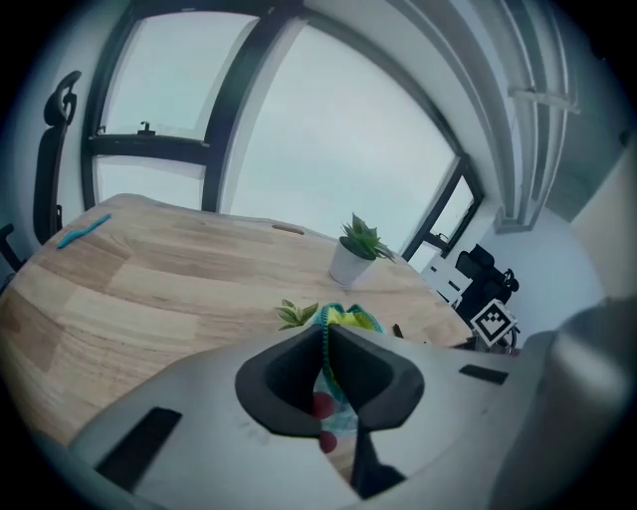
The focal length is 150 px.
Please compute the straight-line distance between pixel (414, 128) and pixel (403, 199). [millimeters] about 536 mm
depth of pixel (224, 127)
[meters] about 0.456 m
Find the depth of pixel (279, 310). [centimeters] about 17.8 cm
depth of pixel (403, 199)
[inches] about 42.6 in
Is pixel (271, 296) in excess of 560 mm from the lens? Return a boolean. false
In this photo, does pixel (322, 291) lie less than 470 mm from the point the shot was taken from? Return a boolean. true
